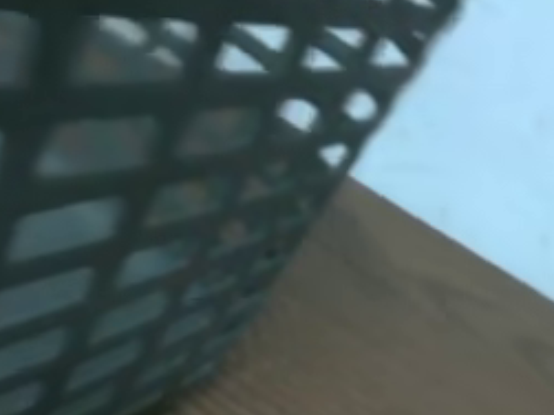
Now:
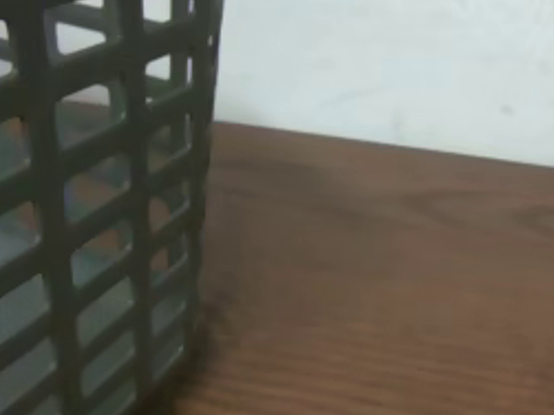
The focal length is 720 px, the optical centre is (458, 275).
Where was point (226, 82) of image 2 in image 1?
hidden
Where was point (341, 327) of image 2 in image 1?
[337, 387]
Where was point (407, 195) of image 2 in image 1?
[430, 281]
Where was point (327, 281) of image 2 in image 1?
[338, 337]
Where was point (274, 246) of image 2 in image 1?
[302, 283]
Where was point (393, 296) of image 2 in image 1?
[390, 376]
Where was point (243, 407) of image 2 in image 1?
out of view
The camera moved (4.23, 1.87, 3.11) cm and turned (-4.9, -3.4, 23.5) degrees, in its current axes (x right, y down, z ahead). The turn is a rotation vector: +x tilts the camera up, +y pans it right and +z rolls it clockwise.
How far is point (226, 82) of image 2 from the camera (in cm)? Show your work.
Same point in image 1: hidden, so can't triangulate
Estimated depth: about 59.6 cm
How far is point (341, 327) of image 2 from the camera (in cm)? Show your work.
Same point in image 1: (337, 387)
Lens distortion: small
Without the rotation = (337, 387) rotated by (4.9, 3.4, -23.5) degrees = (422, 355)
Shift in x = 422 - 341 = 81 px
Pixels from centre = 422 - 458 = -36 px
Depth = (focal length * move right - pixels from centre * move ahead) / shift = (720 * 4.23 - (-36) * 3.11) / 81 = (3045.6 - (-111.96)) / 81 = 3157.56 / 81 = 39.0 cm
